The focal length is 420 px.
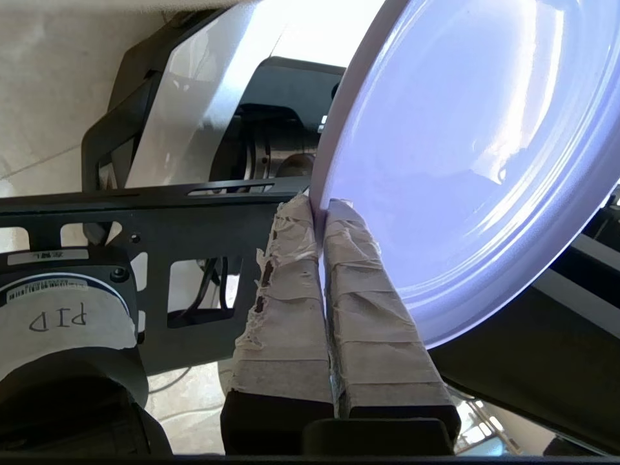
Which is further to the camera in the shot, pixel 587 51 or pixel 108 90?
pixel 108 90

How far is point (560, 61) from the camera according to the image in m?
0.197

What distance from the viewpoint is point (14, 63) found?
569mm

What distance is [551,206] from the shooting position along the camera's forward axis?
9.27 inches

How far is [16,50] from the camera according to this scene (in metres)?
0.559

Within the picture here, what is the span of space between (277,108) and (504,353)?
38.8 centimetres

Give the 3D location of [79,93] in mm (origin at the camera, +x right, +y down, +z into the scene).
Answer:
(-352, -211, 619)

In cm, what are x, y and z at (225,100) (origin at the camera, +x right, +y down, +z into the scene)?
(-9.6, -15.0, 47.4)

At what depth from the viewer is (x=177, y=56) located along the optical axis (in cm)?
41.9

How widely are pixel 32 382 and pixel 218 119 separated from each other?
0.359 m

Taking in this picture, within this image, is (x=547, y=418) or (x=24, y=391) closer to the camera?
(x=24, y=391)

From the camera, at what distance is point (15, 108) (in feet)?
1.989

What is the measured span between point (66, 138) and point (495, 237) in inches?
25.89

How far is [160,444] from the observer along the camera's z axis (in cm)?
18.8

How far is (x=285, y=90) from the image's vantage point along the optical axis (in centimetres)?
53.5

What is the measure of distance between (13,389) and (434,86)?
230mm

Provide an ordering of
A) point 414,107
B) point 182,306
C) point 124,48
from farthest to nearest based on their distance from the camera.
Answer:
point 124,48 → point 182,306 → point 414,107

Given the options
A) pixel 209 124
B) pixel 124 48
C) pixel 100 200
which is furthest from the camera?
pixel 124 48

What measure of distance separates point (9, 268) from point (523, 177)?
296 millimetres

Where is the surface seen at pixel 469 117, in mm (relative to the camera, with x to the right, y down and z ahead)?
(70, -50, 190)

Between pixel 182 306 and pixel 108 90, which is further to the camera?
pixel 108 90

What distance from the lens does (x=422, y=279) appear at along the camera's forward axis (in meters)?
0.225

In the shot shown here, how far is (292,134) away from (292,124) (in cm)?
1.5
